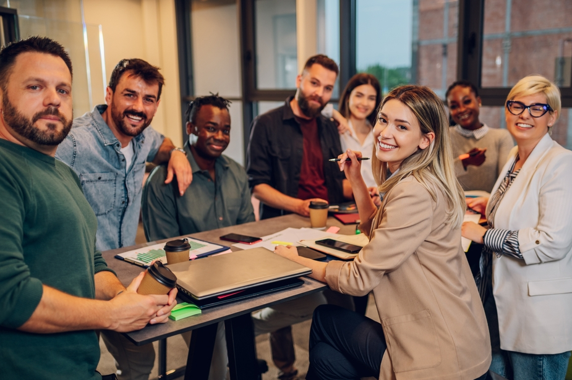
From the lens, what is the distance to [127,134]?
2151 mm

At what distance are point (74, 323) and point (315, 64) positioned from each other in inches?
84.7

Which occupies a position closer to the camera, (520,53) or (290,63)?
(520,53)

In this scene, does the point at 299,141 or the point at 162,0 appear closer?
the point at 299,141

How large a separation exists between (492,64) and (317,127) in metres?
1.73

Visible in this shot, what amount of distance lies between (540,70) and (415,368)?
3.06 meters

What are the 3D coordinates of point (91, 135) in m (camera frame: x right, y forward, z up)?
(-0.83, 2.08, 0.23)

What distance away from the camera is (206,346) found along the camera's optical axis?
163cm

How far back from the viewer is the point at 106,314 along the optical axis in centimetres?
115

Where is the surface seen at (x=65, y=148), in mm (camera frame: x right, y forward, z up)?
(-897, 1980, 168)

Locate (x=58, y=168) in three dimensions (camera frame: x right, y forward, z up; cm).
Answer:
(-61, 131, 6)

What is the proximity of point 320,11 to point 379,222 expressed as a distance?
3799 millimetres

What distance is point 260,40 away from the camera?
550 cm

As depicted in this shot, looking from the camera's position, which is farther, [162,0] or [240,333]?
[162,0]

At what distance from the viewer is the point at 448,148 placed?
62.2 inches

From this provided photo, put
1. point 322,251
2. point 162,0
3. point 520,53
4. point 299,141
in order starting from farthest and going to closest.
point 162,0
point 520,53
point 299,141
point 322,251

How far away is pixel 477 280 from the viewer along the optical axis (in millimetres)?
2116

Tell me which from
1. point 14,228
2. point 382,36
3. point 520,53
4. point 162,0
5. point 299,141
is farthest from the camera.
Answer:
point 162,0

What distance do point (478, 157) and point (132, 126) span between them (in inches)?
74.1

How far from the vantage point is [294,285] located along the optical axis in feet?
4.79

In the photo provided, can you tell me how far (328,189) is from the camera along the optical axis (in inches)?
118

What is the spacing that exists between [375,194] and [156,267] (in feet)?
4.77

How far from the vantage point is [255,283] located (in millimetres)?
1335
